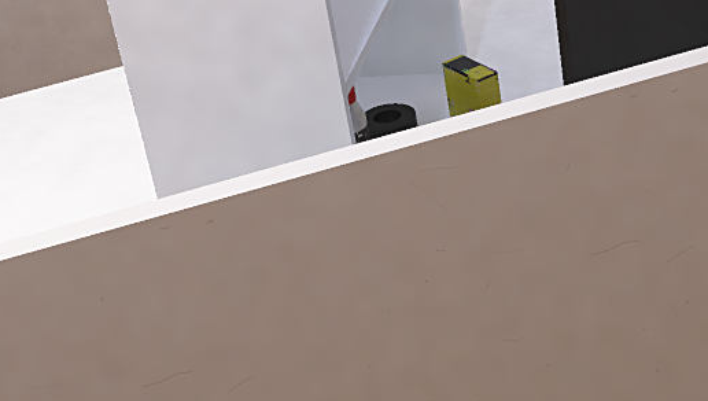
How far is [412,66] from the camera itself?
73.92 inches

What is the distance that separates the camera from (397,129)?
67.98 inches

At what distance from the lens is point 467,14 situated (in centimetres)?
204.7

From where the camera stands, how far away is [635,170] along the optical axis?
94.2 centimetres

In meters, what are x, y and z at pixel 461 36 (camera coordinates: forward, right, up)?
(1.842, 0.128, 0.194)

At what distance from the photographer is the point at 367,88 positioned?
187.0cm

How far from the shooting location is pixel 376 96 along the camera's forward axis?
1.846 metres

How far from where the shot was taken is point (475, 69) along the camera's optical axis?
5.526ft

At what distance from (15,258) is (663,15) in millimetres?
474

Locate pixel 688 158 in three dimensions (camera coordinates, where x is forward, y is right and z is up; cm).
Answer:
(94.8, 20.2, 2.5)

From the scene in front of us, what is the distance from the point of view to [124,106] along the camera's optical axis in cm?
197.4

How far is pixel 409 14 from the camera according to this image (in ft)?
6.045

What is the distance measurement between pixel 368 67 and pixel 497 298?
96.5cm

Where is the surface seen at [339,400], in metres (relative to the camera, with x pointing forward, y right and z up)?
(0.957, -0.009, -0.123)
